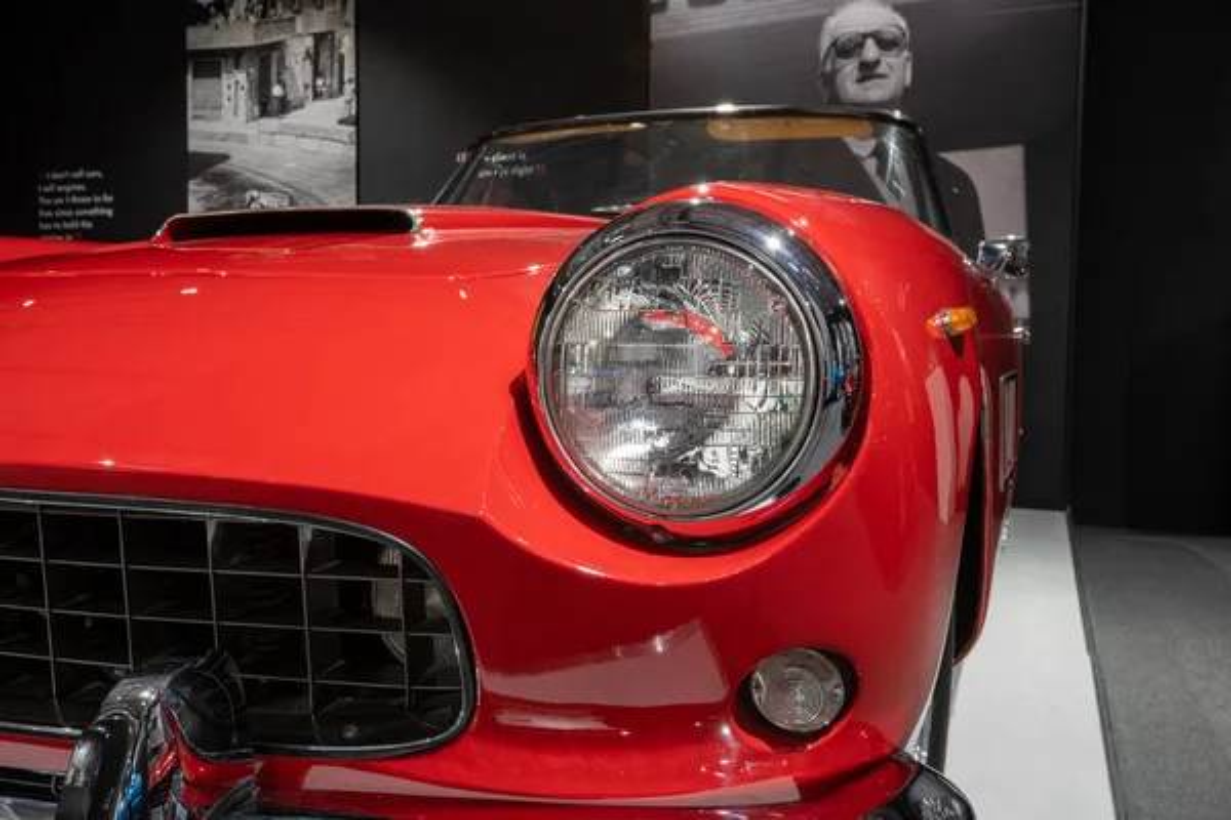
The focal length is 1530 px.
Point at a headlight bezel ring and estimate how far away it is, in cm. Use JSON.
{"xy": [815, 322], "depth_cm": 93.2}
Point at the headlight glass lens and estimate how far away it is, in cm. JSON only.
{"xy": [680, 378], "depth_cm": 94.9}
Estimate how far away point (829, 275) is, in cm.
94.2
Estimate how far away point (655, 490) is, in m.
0.938
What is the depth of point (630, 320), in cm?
95.6
